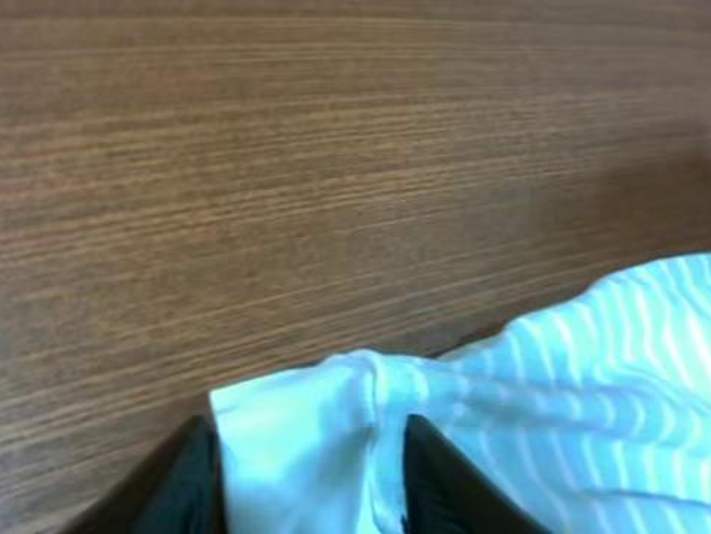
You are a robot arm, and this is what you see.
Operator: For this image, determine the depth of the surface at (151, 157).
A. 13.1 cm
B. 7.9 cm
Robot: A
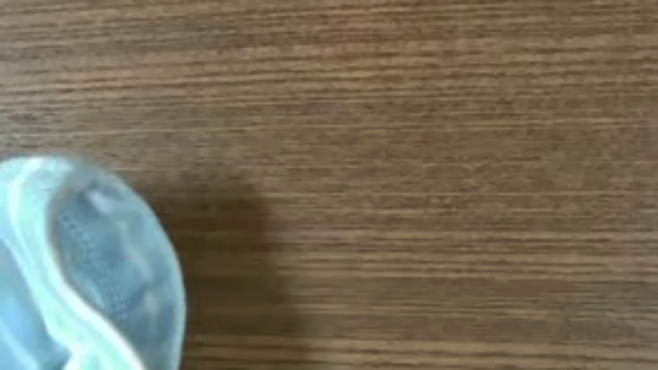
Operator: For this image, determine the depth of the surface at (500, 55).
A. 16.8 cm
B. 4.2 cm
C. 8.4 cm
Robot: A
